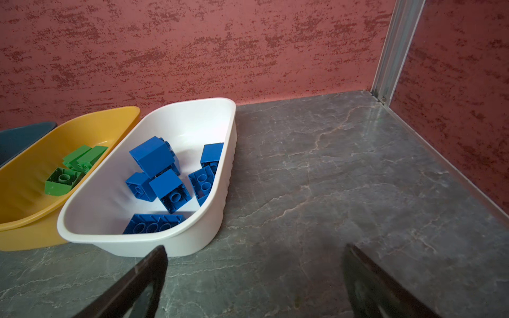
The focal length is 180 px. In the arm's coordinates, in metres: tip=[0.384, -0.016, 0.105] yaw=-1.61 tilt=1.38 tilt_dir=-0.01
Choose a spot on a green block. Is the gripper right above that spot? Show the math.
Green block: at (62, 180)
Going straight down, the gripper lands at: (267, 310)
Gap right in the picture ≈ -0.315 m
Gap up in the picture ≈ 0.164 m
Picture right, in the arm's axes = (cos(yaw), sin(yaw)) = (cos(-1.61), sin(-1.61)) = (-0.039, -0.999)
Picture up, in the arm's axes = (-sin(yaw), cos(yaw)) = (0.999, -0.039)
Move = gap right · picture right + gap up · picture up = -0.315 · (-0.039, -0.999) + 0.164 · (0.999, -0.039) = (0.176, 0.308) m
New position = tip + move = (0.384, -0.016) + (0.176, 0.308) = (0.560, 0.292) m
Length of the move = √(0.176² + 0.308²) = 0.355 m
Lined up (within 0.02 m)? 0.355 ≥ 0.02, so no
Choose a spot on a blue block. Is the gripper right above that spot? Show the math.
Blue block: at (170, 190)
Going straight down, the gripper lands at: (267, 310)
Gap right in the picture ≈ -0.105 m
Gap up in the picture ≈ 0.106 m
Picture right, in the arm's axes = (cos(yaw), sin(yaw)) = (cos(-1.61), sin(-1.61)) = (-0.039, -0.999)
Picture up, in the arm's axes = (-sin(yaw), cos(yaw)) = (0.999, -0.039)
Move = gap right · picture right + gap up · picture up = -0.105 · (-0.039, -0.999) + 0.106 · (0.999, -0.039) = (0.110, 0.101) m
New position = tip + move = (0.384, -0.016) + (0.110, 0.101) = (0.494, 0.085) m
Length of the move = √(0.110² + 0.101²) = 0.149 m
Lined up (within 0.02 m)? 0.149 ≥ 0.02, so no
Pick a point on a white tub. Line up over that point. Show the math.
White tub: at (191, 124)
Going straight down, the gripper lands at: (267, 310)
Gap right in the picture ≈ -0.123 m
Gap up in the picture ≈ 0.269 m
Picture right, in the arm's axes = (cos(yaw), sin(yaw)) = (cos(-1.61), sin(-1.61)) = (-0.039, -0.999)
Picture up, in the arm's axes = (-sin(yaw), cos(yaw)) = (0.999, -0.039)
Move = gap right · picture right + gap up · picture up = -0.123 · (-0.039, -0.999) + 0.269 · (0.999, -0.039) = (0.274, 0.112) m
New position = tip + move = (0.384, -0.016) + (0.274, 0.112) = (0.658, 0.096) m
Length of the move = √(0.274² + 0.112²) = 0.296 m
Lined up to begin with (within 0.02 m)? 0.296 ≥ 0.02, so no
